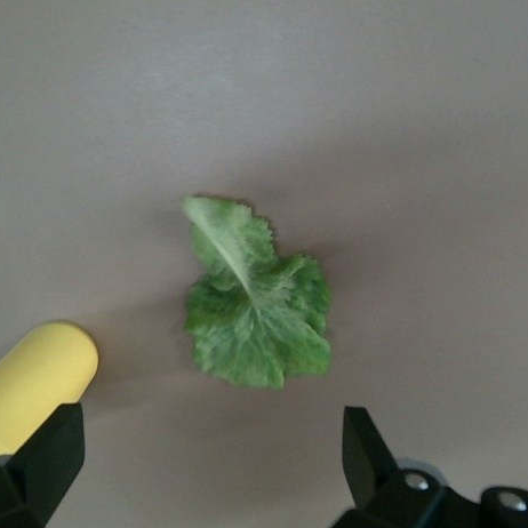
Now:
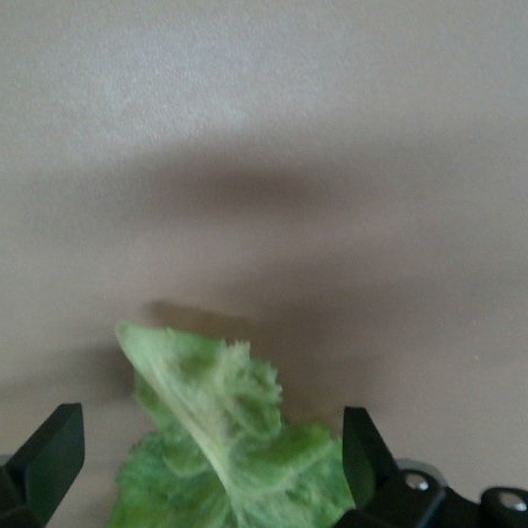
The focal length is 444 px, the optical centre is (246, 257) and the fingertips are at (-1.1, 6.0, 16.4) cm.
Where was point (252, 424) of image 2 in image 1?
[257, 253]
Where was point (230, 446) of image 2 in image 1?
[247, 268]
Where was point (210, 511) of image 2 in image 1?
[241, 311]
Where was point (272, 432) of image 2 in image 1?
[269, 257]
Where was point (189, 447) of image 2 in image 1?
[225, 274]
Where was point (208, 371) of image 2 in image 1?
[229, 219]
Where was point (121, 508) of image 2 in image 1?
[190, 320]
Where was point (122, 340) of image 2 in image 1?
[182, 204]
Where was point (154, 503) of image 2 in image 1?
[209, 314]
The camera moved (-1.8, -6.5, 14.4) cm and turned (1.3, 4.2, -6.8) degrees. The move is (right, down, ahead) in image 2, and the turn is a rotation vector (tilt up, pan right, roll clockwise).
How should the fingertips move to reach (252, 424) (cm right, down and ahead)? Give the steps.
In image 1: (257, 253)
Lens distortion: small
With the camera's turn undone = (257, 253) rotated by (-1.3, -4.2, 6.8) degrees = (224, 262)
Shift in y = 262 - 424 = -162 px
Pixels from centre = 262 - 257 = 5 px
Depth = (focal length × move down - pixels from centre × move ahead) / shift = (444 × (-6.5) - 5 × 14.4) / (-162) = (-2886 - 72) / (-162) = -2958 / (-162) = 18.3 cm
Right of the camera = (x - centre x) × depth / focal length = (252 - 246) × 18.3 / 444 = 0.2 cm
Down from the camera = (y - centre y) × depth / focal length = (424 - 257) × 18.3 / 444 = 6.9 cm
From the fingertips = (right, down, depth) - fingertips = (0.2, 6.9, 18.3) - (-1.1, 6.0, 16.4) = (1.3, 0.9, 1.9) cm
Between the fingers? no
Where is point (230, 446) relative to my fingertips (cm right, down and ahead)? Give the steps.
In image 1: (247, 268)
Lens distortion: small
With the camera's turn undone = (247, 268) rotated by (-1.3, -4.2, 6.8) degrees = (213, 276)
Shift in y = 276 - 446 = -170 px
Pixels from centre = 276 - 257 = 19 px
Depth = (focal length × move down - pixels from centre × move ahead) / shift = (444 × (-6.5) - 19 × 14.4) / (-170) = (-2886 - 273.6) / (-170) = -3159.6 / (-170) = 18.6 cm
Right of the camera = (x - centre x) × depth / focal length = (230 - 246) × 18.6 / 444 = -0.7 cm
Down from the camera = (y - centre y) × depth / focal length = (446 - 257) × 18.6 / 444 = 7.9 cm
From the fingertips = (right, down, depth) - fingertips = (-0.7, 7.9, 18.6) - (-1.1, 6.0, 16.4) = (0.4, 1.9, 2.2) cm
Between the fingers? no
